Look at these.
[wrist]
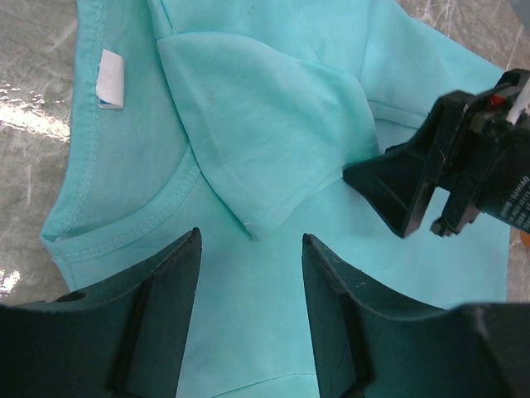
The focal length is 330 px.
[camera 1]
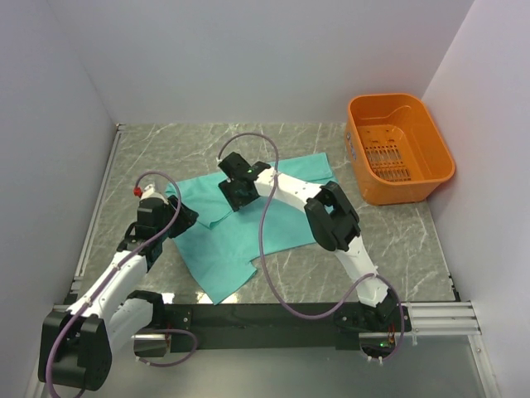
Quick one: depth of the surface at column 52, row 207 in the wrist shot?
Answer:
approx. 16.9 cm
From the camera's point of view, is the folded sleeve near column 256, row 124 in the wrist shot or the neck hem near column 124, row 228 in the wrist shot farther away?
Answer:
the folded sleeve
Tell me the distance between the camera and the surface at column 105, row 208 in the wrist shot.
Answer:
approx. 18.2 cm
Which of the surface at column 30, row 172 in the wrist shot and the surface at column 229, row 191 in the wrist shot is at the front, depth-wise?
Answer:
the surface at column 30, row 172 in the wrist shot
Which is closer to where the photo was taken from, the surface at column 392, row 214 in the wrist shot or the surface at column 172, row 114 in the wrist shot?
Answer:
the surface at column 172, row 114 in the wrist shot
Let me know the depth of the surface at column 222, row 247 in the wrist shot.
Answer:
approx. 22.4 cm
